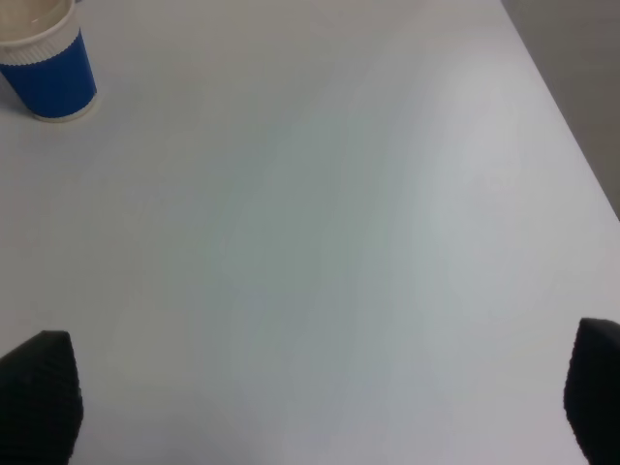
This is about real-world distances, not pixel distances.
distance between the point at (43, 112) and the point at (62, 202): 0.09 meters
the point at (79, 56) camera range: 0.45 meters
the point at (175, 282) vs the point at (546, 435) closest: the point at (546, 435)
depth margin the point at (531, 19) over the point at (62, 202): 0.27 meters
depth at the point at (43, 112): 0.47 meters
